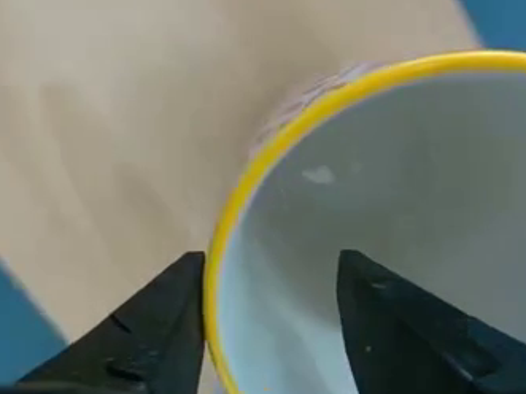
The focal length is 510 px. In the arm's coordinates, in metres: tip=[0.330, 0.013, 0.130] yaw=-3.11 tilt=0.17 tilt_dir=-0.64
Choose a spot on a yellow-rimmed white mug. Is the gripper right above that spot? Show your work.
Yellow-rimmed white mug: at (479, 274)
Going straight down, the gripper lands at: (295, 188)
Offset right in the picture ≈ 0.048 m
Offset up in the picture ≈ -0.007 m
Picture right, in the arm's axes = (cos(yaw), sin(yaw)) = (cos(-3.11), sin(-3.11)) = (-1.000, -0.032)
Picture up, in the arm's axes = (-sin(yaw), cos(yaw)) = (0.032, -1.000)
Move = offset right × picture right + offset up × picture up = 0.048 × (-1.000, -0.032) + (-0.007) × (0.032, -1.000) = (-0.048, 0.005) m
New position = tip + move = (0.330, 0.013) + (-0.048, 0.005) = (0.282, 0.018) m
Distance to move = √((-0.048)² + 0.005²) = 0.048 m
Lined up (within 0.02 m)? 0.048 ≥ 0.02, so no
